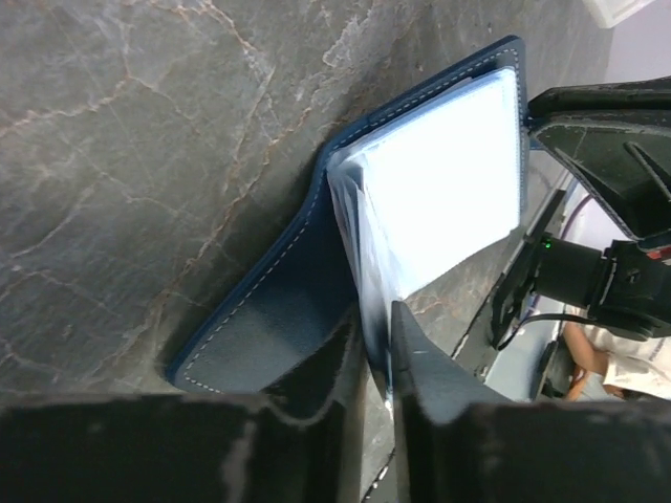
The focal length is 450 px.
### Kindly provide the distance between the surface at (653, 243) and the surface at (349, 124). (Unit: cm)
That's roughly 14.6 cm.

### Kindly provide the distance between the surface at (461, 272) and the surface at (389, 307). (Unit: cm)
That's roughly 18.0 cm.

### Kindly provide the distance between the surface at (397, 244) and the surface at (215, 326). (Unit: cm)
That's roughly 7.5 cm.

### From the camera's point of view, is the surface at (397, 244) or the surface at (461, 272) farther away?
I'd go with the surface at (461, 272).

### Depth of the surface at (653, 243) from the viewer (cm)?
It's roughly 18.8 cm from the lens.

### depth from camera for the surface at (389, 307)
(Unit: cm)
The surface at (389, 307) sits about 13.3 cm away.

